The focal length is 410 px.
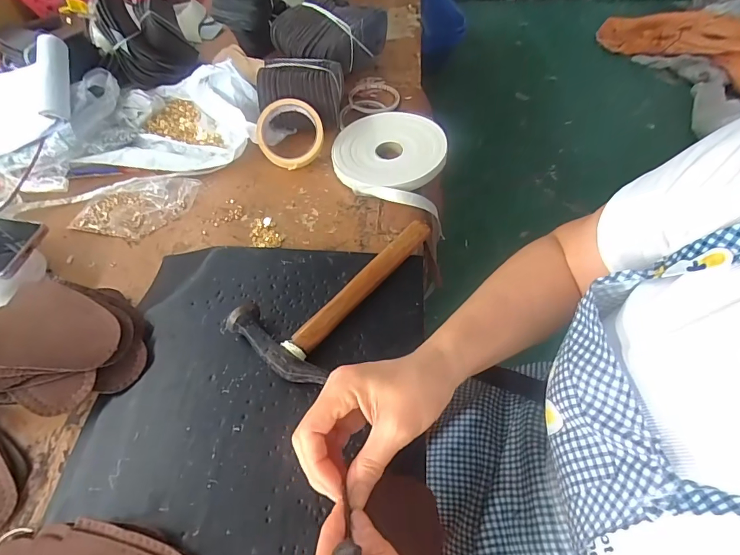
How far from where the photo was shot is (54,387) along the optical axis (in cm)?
37.2

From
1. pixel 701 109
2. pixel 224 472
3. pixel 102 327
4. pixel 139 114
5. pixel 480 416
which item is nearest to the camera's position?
pixel 224 472

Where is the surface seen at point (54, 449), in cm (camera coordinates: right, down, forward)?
(-29.3, 15.9, 38.1)

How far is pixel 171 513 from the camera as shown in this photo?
33.4 centimetres

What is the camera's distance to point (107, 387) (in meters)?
0.39

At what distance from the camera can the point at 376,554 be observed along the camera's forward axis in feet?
0.78

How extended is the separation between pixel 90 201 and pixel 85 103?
14.2 centimetres

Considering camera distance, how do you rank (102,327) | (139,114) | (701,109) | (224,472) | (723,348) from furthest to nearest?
(701,109)
(139,114)
(102,327)
(224,472)
(723,348)

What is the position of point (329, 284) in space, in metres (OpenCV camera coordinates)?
(-0.045, 0.008, 0.459)

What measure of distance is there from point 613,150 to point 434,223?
152.9cm

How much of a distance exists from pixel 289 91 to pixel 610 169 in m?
1.53

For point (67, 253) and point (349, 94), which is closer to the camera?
point (67, 253)

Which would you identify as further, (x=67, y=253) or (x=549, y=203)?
(x=549, y=203)

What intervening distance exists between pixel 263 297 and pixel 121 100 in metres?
0.46

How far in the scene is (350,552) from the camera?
0.738 ft

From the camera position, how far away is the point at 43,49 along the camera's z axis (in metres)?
0.58

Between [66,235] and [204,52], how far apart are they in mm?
514

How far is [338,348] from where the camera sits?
1.346 ft

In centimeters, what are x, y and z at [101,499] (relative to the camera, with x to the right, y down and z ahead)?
(-22.2, 18.3, 33.9)

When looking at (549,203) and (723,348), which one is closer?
(723,348)

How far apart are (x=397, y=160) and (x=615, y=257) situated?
1.110 feet

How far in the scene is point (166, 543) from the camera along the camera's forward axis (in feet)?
1.02

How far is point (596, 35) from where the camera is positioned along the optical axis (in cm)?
221.2
